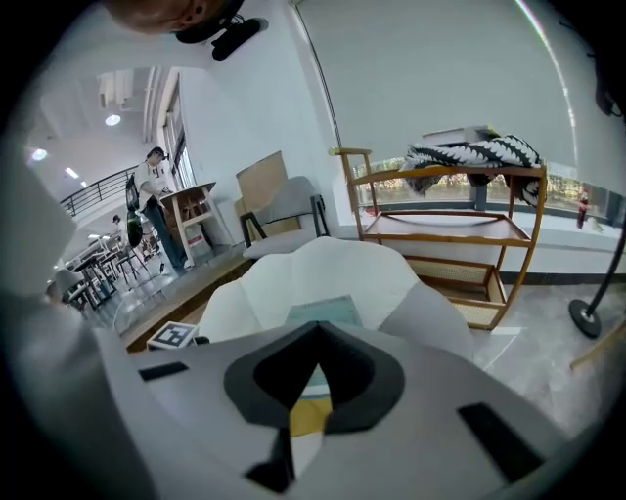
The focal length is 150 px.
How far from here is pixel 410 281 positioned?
1.268 ft

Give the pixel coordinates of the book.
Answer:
[323, 313]

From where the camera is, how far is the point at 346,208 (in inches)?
43.78

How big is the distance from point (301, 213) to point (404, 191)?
2.563 feet

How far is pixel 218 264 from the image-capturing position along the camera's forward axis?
1.43 metres

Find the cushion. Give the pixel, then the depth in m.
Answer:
(341, 263), 0.518 m

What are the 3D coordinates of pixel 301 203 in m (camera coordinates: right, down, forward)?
(-0.105, -0.323, 1.007)

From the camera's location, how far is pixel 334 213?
100.8 cm

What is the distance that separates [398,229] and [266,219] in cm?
84.8

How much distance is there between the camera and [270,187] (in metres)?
1.18

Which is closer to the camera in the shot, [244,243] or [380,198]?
[380,198]

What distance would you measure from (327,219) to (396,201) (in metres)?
0.56

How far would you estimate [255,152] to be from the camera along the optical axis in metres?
1.12

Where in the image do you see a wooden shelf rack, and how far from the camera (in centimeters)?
[440,226], 53.0 centimeters

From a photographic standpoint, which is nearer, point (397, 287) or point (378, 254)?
point (397, 287)

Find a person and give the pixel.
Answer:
(156,190)

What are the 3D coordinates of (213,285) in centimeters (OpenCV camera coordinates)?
(-90.0, 31.8, 112.0)

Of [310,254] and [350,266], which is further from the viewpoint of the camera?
[310,254]

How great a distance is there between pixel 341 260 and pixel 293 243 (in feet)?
0.95

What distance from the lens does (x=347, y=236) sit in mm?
1042

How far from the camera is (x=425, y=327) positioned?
0.942 ft
